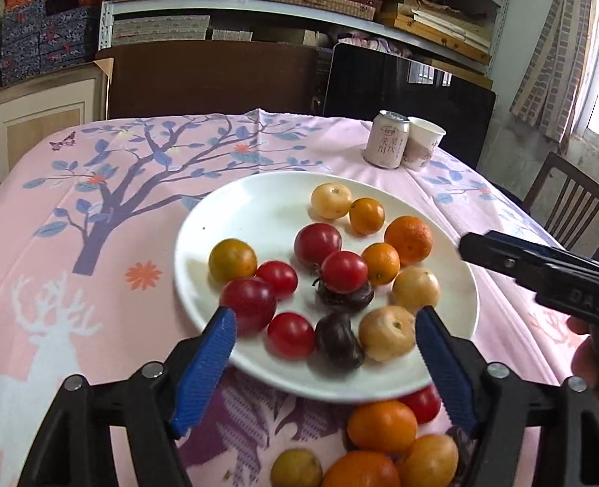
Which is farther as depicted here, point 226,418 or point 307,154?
point 307,154

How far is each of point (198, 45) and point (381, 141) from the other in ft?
2.912

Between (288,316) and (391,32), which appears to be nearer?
(288,316)

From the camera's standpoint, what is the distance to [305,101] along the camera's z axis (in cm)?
113.7

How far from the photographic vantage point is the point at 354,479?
10.6 centimetres

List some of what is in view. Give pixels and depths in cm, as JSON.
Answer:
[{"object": "dark passion fruit", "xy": [338, 343], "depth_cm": 16.5}, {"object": "wooden chair", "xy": [571, 202], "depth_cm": 63.9}, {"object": "paper cup", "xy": [422, 143], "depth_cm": 46.1}, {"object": "drink can", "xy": [386, 145], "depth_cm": 45.7}, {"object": "white plate", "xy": [242, 207], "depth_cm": 29.3}, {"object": "red tomato", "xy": [344, 271], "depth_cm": 19.5}]

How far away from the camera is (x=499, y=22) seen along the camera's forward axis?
1077 mm

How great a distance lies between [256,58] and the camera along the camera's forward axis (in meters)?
0.981

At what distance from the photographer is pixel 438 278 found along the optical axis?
0.261 m

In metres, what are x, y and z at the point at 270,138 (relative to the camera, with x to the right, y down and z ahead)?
(-0.053, -0.181, 0.493)

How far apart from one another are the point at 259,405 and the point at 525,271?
0.573 feet

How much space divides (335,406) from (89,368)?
6.69 inches

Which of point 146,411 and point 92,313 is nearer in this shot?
point 146,411

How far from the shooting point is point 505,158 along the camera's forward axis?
1335mm

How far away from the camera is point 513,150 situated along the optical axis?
4.183 ft

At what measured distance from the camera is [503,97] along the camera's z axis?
49.07 inches

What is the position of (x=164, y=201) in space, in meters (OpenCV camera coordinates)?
(-0.152, -0.045, 0.307)

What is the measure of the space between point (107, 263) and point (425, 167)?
509mm
